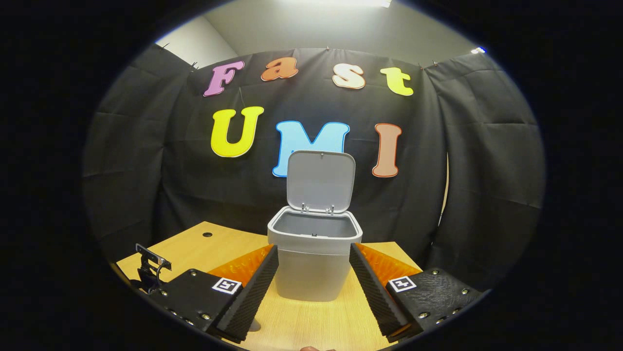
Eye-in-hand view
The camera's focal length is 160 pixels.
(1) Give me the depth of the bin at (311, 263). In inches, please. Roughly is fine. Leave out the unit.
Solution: 11
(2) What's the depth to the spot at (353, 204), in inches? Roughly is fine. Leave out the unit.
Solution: 29
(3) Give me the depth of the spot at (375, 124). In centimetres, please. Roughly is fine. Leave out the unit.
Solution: 69
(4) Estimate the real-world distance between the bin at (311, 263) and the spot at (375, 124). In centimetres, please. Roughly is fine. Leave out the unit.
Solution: 72
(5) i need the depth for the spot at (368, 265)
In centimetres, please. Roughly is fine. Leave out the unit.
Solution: 10
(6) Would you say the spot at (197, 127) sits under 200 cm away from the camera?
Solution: yes
